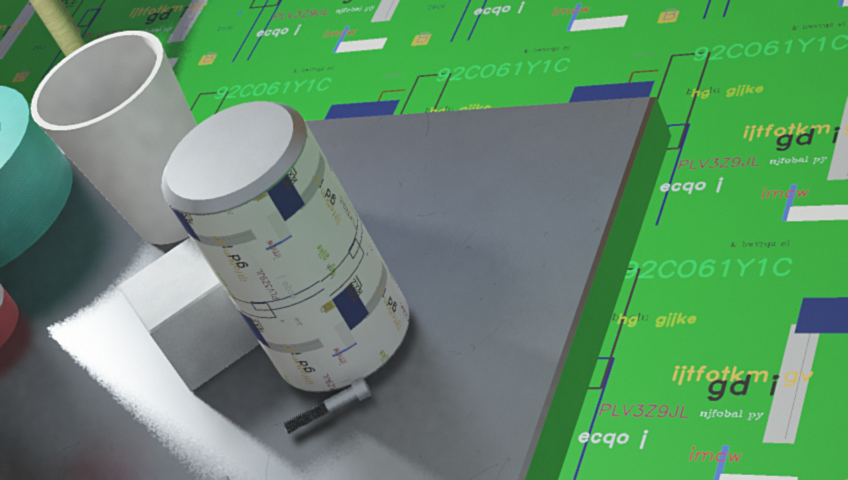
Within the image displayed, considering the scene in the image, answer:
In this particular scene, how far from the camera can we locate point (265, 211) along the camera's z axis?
27.73 inches

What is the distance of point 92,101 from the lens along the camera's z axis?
900 mm

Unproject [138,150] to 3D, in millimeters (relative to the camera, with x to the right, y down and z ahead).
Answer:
(-139, -44, 854)

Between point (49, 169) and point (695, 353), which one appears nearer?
point (49, 169)

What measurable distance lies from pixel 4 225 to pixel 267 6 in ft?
4.889

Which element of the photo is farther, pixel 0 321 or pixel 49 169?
pixel 49 169

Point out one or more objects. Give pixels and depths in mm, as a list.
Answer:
- block [189,314]: 792 mm
- can [287,245]: 717 mm

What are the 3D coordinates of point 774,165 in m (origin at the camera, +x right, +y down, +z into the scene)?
(0.359, -0.076, 1.794)

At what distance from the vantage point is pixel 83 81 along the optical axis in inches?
35.22

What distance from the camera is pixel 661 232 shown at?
1787 millimetres

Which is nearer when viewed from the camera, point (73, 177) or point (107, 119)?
point (107, 119)

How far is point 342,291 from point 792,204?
1.081 metres

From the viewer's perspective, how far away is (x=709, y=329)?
5.475 ft

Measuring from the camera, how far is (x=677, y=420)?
5.265 feet

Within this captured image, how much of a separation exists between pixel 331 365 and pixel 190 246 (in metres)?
0.104

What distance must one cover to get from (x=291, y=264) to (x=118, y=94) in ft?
0.740

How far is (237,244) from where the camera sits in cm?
71.3

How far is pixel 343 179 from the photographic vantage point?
88.5 cm
